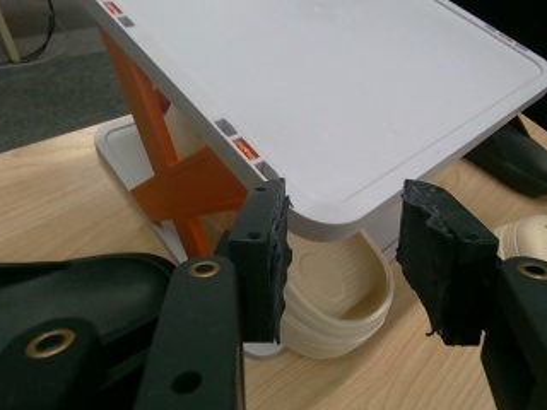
Q: Estimate depth: the spot at pixel 335,216. Give it in millimetres.
A: 131
Q: Estimate depth: the spot at pixel 250,318. Give it in millimetres.
A: 80
Q: Estimate depth: the spot at pixel 311,388. Give it in millimetres.
A: 255
